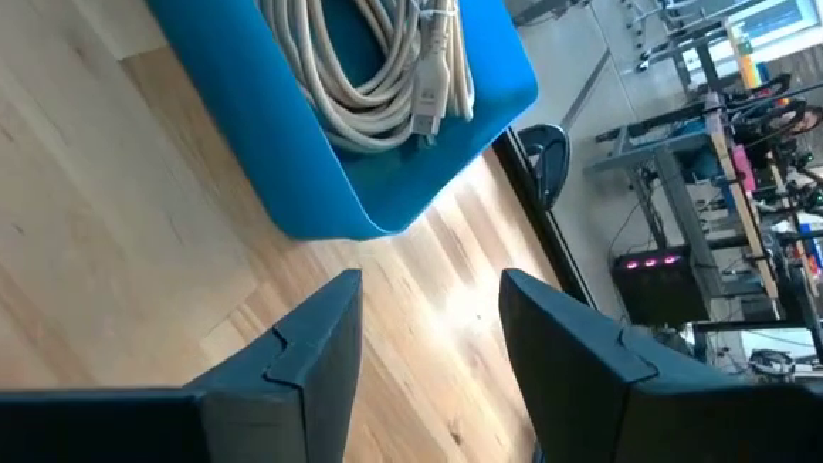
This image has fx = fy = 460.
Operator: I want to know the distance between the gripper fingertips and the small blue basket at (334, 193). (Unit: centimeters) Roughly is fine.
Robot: 10 centimeters.
